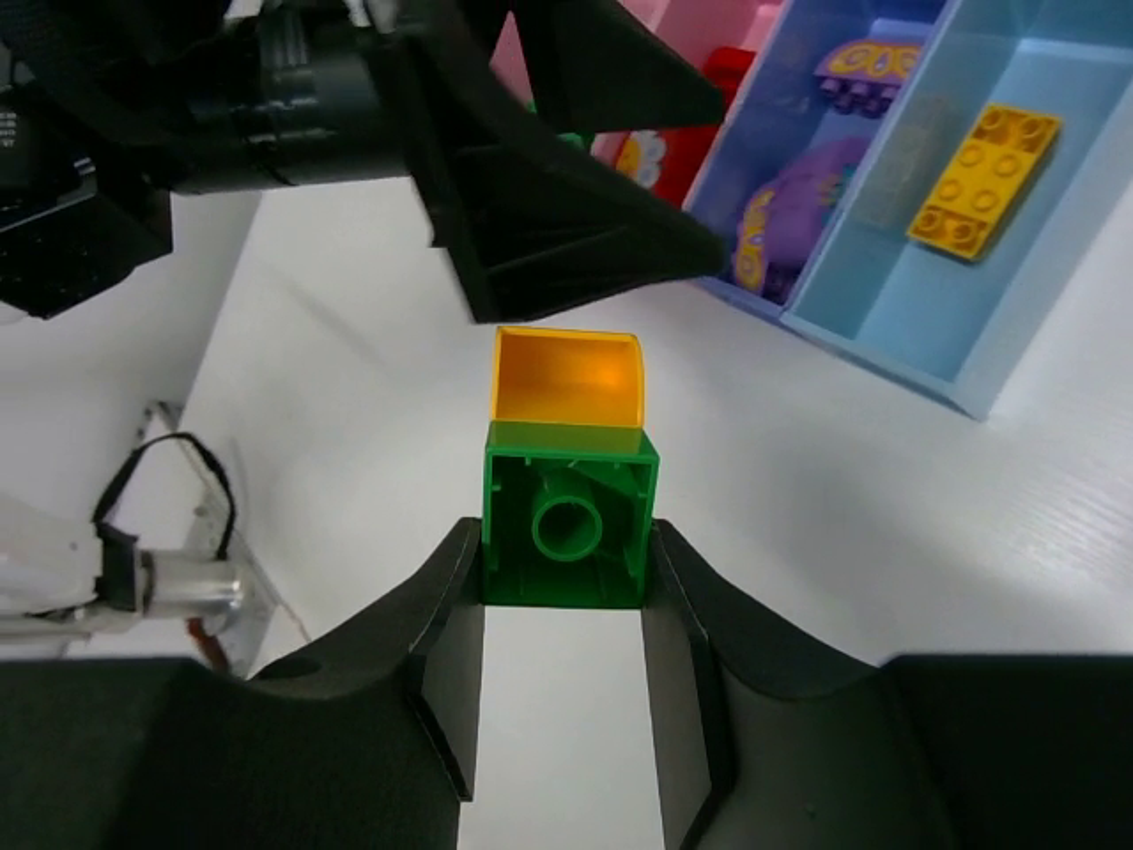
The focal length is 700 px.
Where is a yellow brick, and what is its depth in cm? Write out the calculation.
Position in the image: (985, 177)
Edge pixels: (952, 157), (1018, 199)
Size in pixels = sqrt((1018 - 952)**2 + (199 - 157)**2) = 78 px
Real size ~ 3.3 cm
Distance = focal length * real size / size in pixels = 700 * 3.3 / 78 = 29.6 cm
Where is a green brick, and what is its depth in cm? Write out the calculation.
Position in the image: (569, 487)
Edge pixels: (484, 512), (651, 520)
Size in pixels = sqrt((651 - 484)**2 + (520 - 512)**2) = 167 px
Real size ~ 3.0 cm
Distance = focal length * real size / size in pixels = 700 * 3.0 / 167 = 12.6 cm
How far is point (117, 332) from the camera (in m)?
0.84
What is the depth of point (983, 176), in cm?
29.6
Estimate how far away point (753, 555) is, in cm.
36.1
